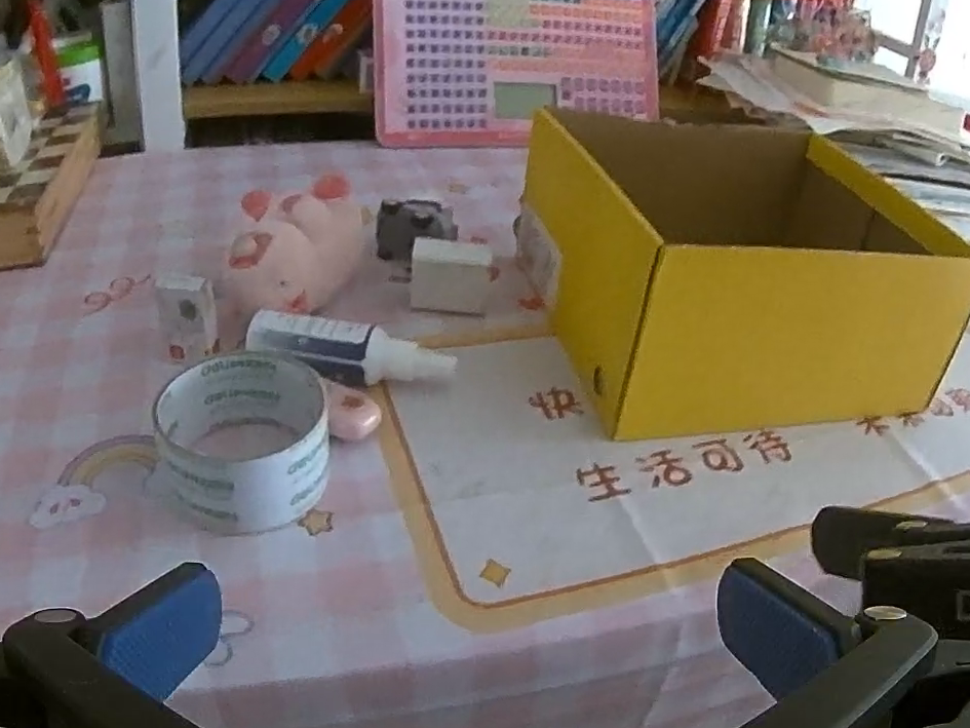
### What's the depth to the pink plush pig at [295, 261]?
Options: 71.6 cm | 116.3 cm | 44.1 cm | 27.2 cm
44.1 cm

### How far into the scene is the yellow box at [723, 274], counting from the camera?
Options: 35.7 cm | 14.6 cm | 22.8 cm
35.7 cm

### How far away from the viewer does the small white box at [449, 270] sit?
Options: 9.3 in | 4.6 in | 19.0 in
19.0 in

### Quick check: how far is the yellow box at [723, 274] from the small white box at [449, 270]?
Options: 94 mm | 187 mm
187 mm

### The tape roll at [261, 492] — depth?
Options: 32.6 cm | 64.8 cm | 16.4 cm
32.6 cm

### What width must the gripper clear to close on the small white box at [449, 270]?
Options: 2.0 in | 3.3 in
2.0 in

